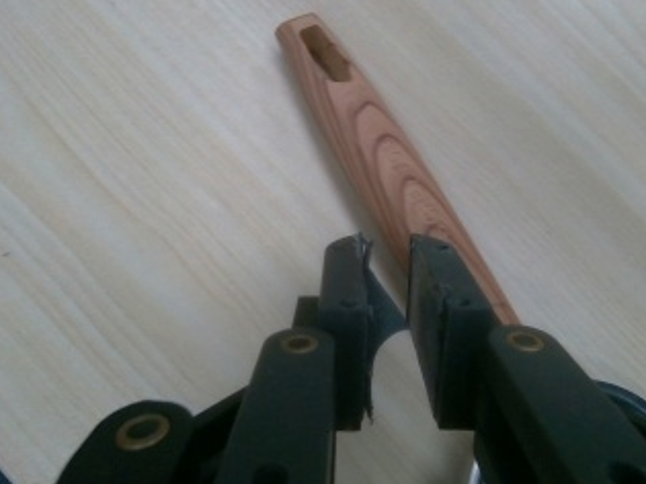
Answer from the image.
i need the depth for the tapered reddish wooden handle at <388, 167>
Approximately 4.9 inches
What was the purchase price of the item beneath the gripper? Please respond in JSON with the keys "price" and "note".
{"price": null, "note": "The price cannot be determined from the photo."}
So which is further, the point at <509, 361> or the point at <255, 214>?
The point at <255, 214>
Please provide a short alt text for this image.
Robotic gripper above a wood-grain handle
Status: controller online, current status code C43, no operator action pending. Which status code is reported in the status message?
C43
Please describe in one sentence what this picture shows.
A dark two-fingered gripper is positioned over a reddish-brown handle with a wood-grain pattern, which lies on a pale wood-grain surface.
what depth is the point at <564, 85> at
Approximately 5.9 inches
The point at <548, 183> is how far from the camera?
Approximately 5.7 inches
